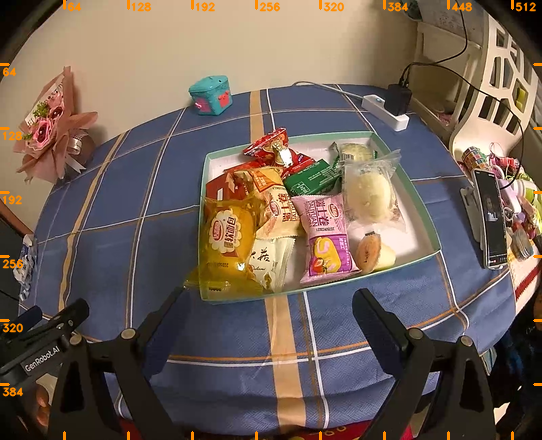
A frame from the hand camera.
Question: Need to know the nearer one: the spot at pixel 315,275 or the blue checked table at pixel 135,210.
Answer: the spot at pixel 315,275

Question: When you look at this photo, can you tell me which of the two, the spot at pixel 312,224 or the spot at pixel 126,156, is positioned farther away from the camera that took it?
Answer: the spot at pixel 126,156

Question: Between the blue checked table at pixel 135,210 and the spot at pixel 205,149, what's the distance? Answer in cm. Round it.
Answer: 17 cm

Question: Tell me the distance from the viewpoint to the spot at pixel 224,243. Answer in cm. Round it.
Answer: 18 cm

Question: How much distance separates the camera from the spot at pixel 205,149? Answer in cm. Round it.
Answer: 36 cm

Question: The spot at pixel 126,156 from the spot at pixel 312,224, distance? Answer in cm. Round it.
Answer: 49 cm

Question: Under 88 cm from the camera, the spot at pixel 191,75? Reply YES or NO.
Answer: YES

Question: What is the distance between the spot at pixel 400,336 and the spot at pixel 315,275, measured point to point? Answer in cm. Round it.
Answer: 15 cm

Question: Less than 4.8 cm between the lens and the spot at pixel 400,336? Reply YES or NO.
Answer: NO

